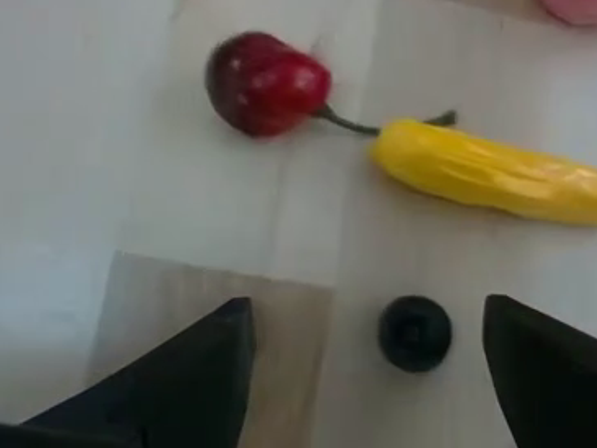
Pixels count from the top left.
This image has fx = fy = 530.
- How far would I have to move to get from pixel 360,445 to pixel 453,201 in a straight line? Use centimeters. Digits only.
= 5.5
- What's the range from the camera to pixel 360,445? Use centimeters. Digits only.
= 10.6
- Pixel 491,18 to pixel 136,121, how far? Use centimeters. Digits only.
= 8.4
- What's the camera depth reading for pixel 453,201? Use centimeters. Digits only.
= 11.5
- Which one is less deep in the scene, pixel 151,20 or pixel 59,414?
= pixel 59,414
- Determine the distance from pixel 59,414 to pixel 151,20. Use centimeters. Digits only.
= 8.4
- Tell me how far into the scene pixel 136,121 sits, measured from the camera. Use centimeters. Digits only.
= 11.1
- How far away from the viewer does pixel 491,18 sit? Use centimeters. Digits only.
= 12.3
